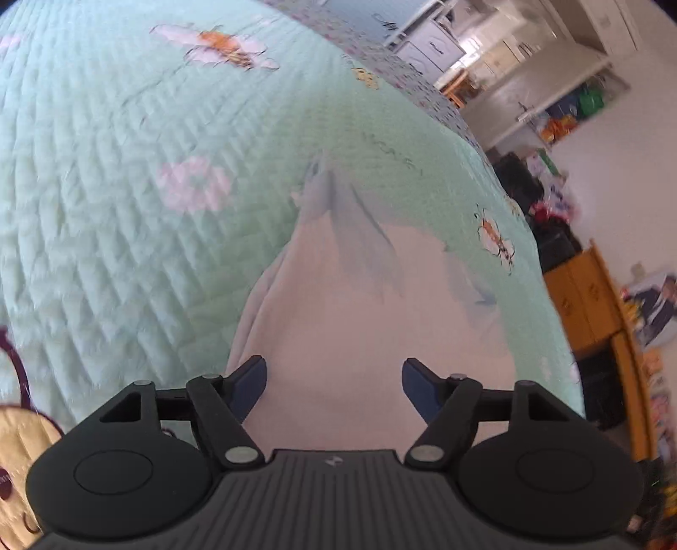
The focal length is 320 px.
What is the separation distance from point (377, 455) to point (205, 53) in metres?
0.392

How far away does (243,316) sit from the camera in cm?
16.2

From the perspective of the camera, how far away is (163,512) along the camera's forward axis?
0.134ft

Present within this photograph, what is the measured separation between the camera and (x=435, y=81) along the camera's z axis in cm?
193.1

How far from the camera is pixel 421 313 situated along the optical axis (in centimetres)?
25.2

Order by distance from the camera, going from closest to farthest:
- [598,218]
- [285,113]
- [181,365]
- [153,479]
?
[153,479] → [181,365] → [285,113] → [598,218]

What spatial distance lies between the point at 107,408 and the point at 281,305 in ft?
0.375

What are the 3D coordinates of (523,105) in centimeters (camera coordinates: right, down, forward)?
(164.9, -156.5, 201.5)

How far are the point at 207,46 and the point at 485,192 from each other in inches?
27.16

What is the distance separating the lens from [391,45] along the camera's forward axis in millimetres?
1777

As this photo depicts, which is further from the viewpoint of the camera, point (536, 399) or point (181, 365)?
point (181, 365)

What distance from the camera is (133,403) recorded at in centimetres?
8.3

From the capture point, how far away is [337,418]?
162 millimetres

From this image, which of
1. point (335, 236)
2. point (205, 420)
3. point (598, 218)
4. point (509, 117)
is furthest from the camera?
point (509, 117)

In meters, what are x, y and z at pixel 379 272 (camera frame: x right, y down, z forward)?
(0.037, -0.011, 0.243)

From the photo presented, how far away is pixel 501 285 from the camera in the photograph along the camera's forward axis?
45.8 centimetres

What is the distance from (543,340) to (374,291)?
46.2 cm

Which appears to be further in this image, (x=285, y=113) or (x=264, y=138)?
(x=285, y=113)

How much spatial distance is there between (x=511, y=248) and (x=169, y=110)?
2.196 feet

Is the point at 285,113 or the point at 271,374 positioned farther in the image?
the point at 285,113

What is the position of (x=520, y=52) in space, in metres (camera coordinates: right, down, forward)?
(2.254, -2.813, 2.474)

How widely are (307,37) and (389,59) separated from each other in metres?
0.622

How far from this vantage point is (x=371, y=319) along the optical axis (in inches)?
8.39
